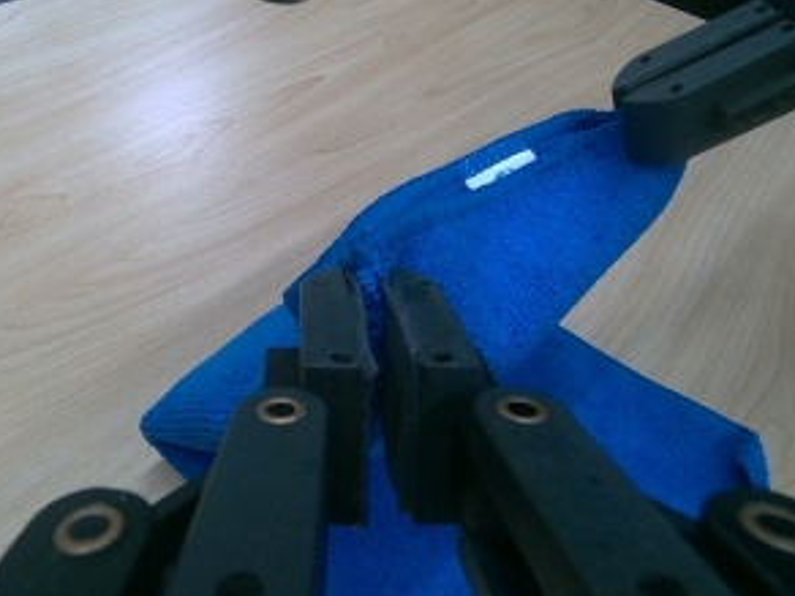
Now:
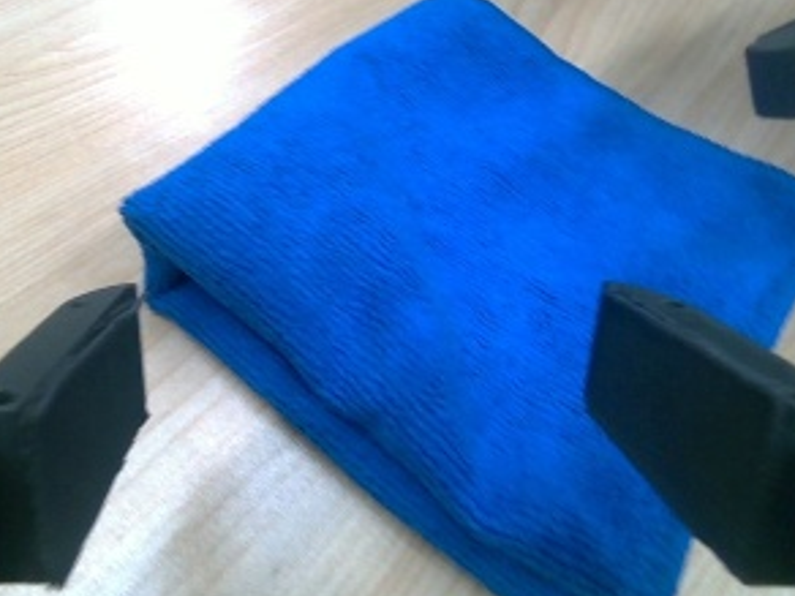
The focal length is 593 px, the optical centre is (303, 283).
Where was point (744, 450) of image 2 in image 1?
on the gripper
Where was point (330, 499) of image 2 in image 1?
out of view
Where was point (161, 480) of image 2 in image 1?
out of view
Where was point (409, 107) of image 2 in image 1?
hidden
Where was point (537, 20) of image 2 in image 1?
hidden
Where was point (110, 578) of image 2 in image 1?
out of view
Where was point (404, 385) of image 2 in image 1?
out of view
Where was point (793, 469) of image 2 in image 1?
on the gripper
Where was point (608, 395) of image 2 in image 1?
on the gripper
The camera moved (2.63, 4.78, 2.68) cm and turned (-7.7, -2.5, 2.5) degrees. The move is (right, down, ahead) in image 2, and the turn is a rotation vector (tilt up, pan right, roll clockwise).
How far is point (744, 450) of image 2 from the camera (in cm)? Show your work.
Match in image 1: it moves with the camera, so can't triangulate
Estimated depth ≈ 6.5 cm
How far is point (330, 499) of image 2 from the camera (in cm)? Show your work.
Match in image 1: out of view, so can't triangulate
Estimated depth ≈ 13.7 cm
